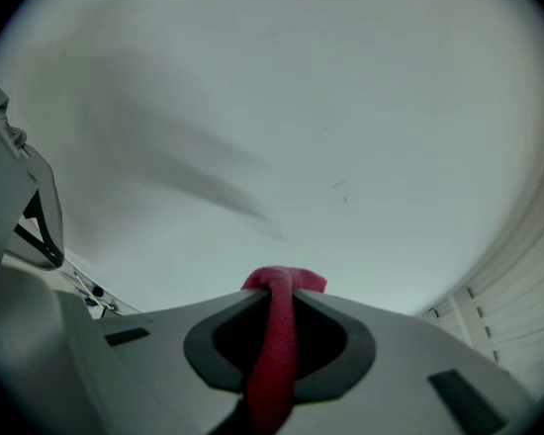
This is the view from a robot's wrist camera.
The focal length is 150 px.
Operator: Could you estimate how far pixel (x=256, y=282) is from the camera? Tell me briefly.
Robot: Estimated at 11.0 centimetres.
Operator: Between pixel (x=262, y=296) and pixel (x=212, y=311), which is at greater depth? Answer in a sentence.
Robot: Pixel (x=262, y=296) is further away.
Operator: Could you tell me how far apart pixel (x=262, y=296) and pixel (x=256, y=282) really are? Answer in a sentence.
Robot: It's about 2.0 centimetres.
Operator: Is pixel (x=288, y=291) nearer to the point the photo was taken from than pixel (x=194, y=334)? True or false?
Robot: False.
Operator: How far is pixel (x=229, y=313) from me, looking through this camera? Tell me briefly.
Robot: 6.9 centimetres.
